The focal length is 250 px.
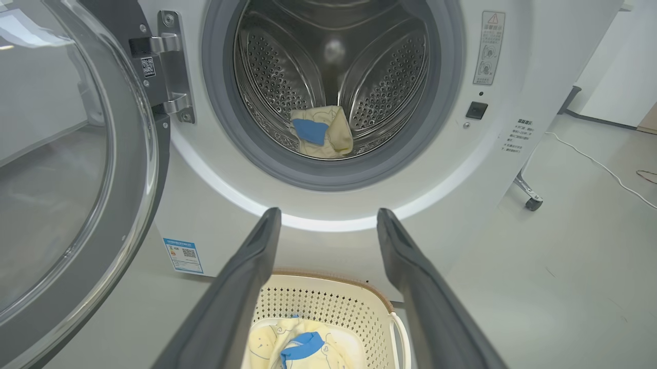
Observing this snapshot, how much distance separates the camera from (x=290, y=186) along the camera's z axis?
43.8 cm

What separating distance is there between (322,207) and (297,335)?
0.884 feet

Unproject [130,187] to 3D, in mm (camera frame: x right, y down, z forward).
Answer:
(-188, 10, 236)

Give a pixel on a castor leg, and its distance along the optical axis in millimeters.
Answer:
(533, 203), 971 millimeters

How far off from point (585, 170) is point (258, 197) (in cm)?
171.2

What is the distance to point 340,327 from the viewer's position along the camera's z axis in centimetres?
53.7

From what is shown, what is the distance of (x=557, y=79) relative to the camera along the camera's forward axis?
0.945 feet

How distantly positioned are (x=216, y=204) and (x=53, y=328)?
0.924 ft

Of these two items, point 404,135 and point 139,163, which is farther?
point 404,135

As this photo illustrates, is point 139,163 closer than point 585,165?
Yes

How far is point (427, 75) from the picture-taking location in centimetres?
33.7

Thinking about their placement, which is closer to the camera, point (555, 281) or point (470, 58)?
point (470, 58)

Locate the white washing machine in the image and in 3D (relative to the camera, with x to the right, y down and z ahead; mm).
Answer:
(487, 169), at (234, -12, 366)

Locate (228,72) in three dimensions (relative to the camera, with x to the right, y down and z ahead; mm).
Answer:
(-137, -147, 347)

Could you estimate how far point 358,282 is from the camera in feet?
1.60

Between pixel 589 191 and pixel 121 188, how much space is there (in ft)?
5.46

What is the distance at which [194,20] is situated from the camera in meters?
0.30

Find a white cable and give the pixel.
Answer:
(607, 169)

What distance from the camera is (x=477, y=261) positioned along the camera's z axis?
733mm

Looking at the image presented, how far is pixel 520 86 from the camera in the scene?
0.30 metres

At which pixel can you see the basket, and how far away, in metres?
(328, 302), 0.523 metres
